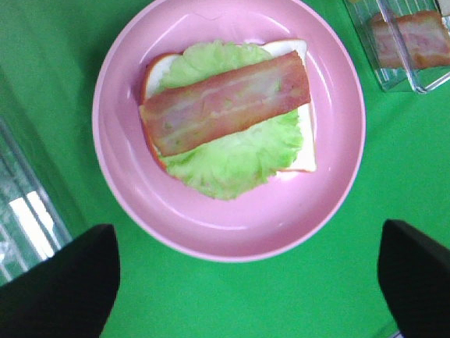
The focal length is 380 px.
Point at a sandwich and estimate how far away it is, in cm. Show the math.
Location: (226, 107)
Endpoints: (219, 40), (233, 198)
Span in pixels = √((233 − 219)² + (198 − 40)²) = 159 px
Actual span ≈ 11.6 cm
Distance = focal length × actual span / span in pixels = 380 × 11.6 / 159 = 27.7 cm
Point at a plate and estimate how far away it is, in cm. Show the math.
Location: (257, 225)
Endpoints: (93, 120), (364, 120)
Span in pixels = 364 − 93 = 271 px
Actual span ≈ 20.9 cm
Distance = focal length × actual span / span in pixels = 380 × 20.9 / 271 = 29.3 cm
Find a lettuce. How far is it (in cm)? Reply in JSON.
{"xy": [238, 161], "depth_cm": 28.7}
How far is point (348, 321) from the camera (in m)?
0.356
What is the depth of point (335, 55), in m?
0.314
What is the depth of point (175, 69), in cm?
26.9
